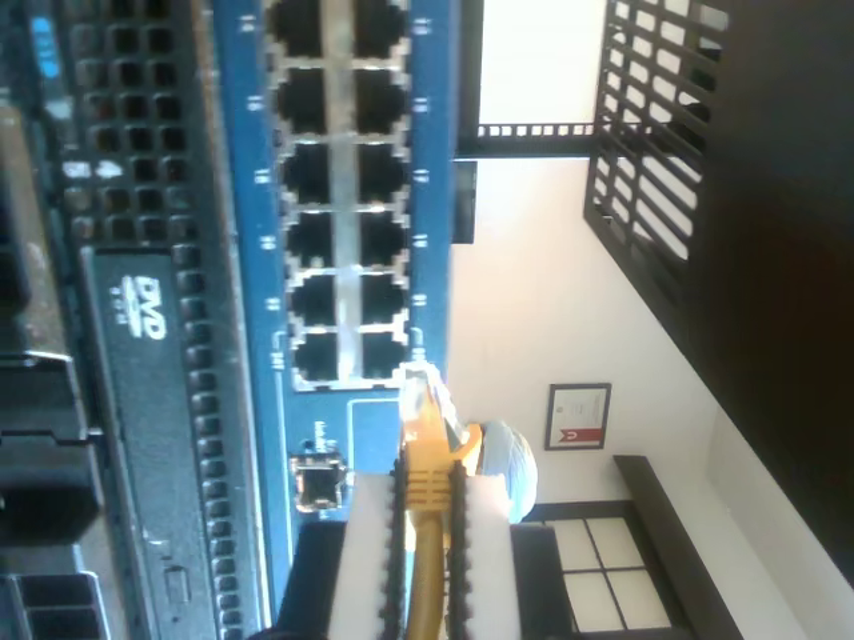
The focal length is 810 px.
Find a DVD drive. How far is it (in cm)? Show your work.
Location: (142, 322)
Edges: (118, 449), (193, 439)
Size in pixels = √((193 - 118)² + (449 - 439)²) = 76 px
Real size ≈ 1.6 cm
Depth = focal length · real size / size in pixels = 810 · 1.6 / 76 = 17.1 cm
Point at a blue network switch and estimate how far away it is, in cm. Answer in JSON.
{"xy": [340, 200], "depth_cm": 16.5}
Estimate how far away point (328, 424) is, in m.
0.192
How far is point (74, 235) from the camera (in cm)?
15.1
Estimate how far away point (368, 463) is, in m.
0.200
